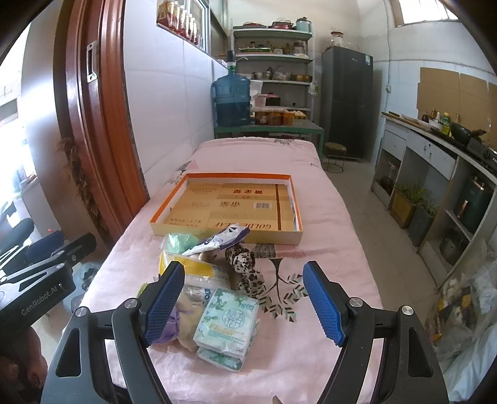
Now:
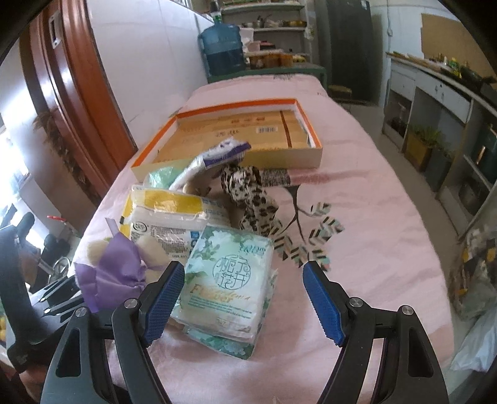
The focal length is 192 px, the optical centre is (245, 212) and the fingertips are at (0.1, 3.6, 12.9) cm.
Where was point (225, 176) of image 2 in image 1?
[231, 253]
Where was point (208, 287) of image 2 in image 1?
[219, 325]
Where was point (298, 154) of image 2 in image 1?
[284, 235]
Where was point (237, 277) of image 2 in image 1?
[236, 321]
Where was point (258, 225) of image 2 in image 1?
[251, 290]
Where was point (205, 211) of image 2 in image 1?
[214, 275]
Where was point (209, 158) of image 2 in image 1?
[223, 243]
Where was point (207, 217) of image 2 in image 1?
[216, 280]
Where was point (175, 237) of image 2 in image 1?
[194, 291]
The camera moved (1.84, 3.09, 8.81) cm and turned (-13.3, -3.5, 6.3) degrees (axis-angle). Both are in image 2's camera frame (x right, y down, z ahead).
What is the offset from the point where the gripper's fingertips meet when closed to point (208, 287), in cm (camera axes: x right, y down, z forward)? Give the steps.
In image 1: (219, 325)
Lens distortion: significant, but it mostly cancels in the depth
Corrected for the turn = (219, 325) rotated by (13.3, 3.5, -6.3) degrees = (242, 272)
Disparity in x = 242 - 208 = 34 px
Pixels from centre = 242 - 245 = -3 px
Depth = (focal length * move right - pixels from centre * move ahead) / disparity = (192 * 1.84 - (-3) * 8.81) / 34 = (353.28 - (-26.43)) / 34 = 379.71 / 34 = 11.2 cm
Right of the camera ~ -2.3 cm
Down from the camera ~ 4.6 cm
From the fingertips = (right, down, depth) - fingertips = (-2.3, 4.6, 11.2) - (0.1, 3.6, 12.9) = (-2.4, 1.0, -1.7) cm
Would the fingertips close on that exact spot? maybe
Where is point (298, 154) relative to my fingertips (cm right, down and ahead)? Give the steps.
In image 1: (284, 235)
Lens distortion: too large to triangulate
Estimated depth ~ 23.9 cm
Right of the camera ~ 7.1 cm
Down from the camera ~ -7.7 cm
From the fingertips = (right, down, depth) - fingertips = (7.1, -7.7, 23.9) - (0.1, 3.6, 12.9) = (7.0, -11.3, 11.0) cm
Would the fingertips close on that exact spot? no
